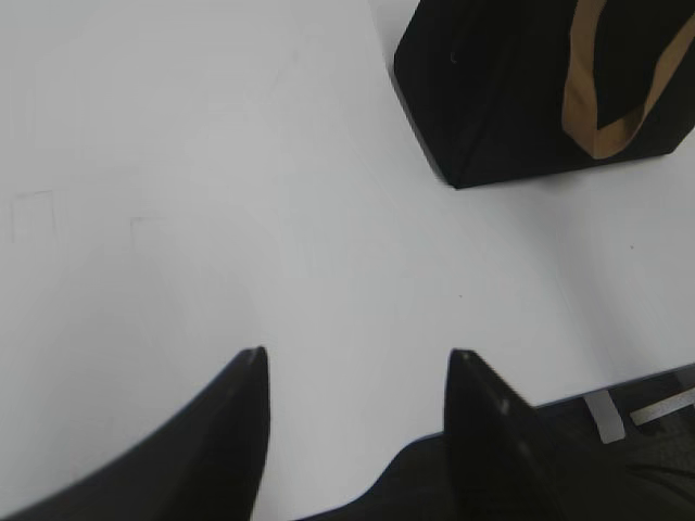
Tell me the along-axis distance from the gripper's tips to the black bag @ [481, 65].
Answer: 0.252 m ahead.
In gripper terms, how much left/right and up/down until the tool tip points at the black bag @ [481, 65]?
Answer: 0.078 m to the right and 0.061 m up should do it.
